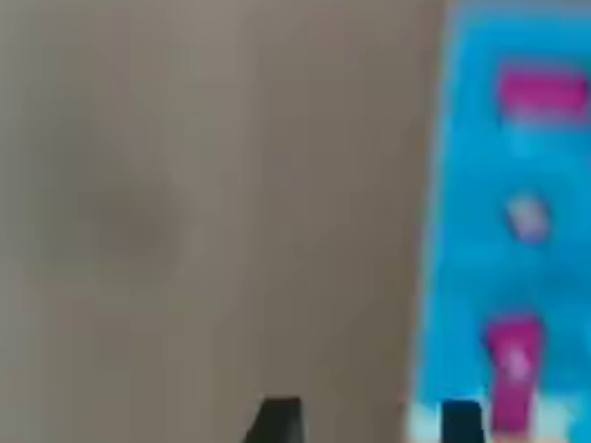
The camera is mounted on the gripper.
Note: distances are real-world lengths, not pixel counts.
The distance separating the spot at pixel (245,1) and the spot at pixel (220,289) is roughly eight centimetres.
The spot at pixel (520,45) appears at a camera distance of twenty-one centimetres.
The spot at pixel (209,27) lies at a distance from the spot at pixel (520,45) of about eight centimetres.
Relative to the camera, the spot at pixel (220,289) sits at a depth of twenty-five centimetres.
